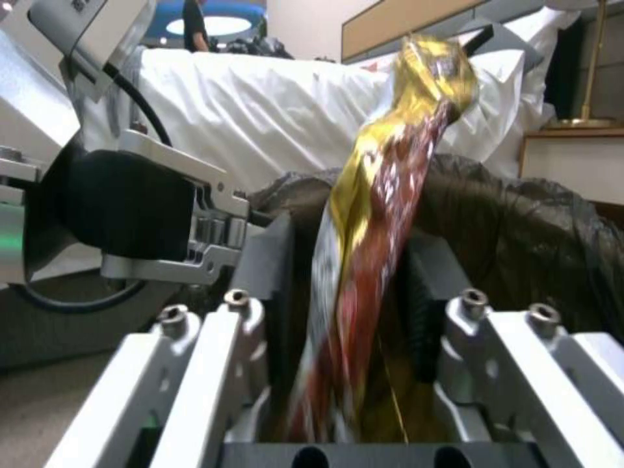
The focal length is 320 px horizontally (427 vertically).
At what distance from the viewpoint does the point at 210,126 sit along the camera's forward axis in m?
0.650

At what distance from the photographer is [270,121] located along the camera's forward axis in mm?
719

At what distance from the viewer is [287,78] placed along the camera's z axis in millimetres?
751

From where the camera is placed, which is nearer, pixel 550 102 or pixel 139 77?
pixel 139 77

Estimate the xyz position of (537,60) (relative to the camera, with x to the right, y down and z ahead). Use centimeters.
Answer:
(79.6, -46.4, 111.3)

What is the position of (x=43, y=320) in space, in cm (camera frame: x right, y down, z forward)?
(-61.1, 14.7, 71.0)

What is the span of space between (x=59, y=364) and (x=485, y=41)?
1.426 m

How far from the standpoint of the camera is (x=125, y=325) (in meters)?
0.774

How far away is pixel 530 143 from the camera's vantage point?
3.674ft

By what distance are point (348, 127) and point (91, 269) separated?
2.051 feet

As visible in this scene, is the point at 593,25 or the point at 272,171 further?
the point at 593,25

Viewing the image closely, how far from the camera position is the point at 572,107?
1.228 meters

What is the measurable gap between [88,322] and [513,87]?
4.181 feet

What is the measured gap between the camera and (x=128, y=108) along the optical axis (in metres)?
0.595

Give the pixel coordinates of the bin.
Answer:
(520,214)

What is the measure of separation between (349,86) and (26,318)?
2.827 feet

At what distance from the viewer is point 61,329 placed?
728 millimetres

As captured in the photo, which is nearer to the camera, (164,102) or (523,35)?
(164,102)
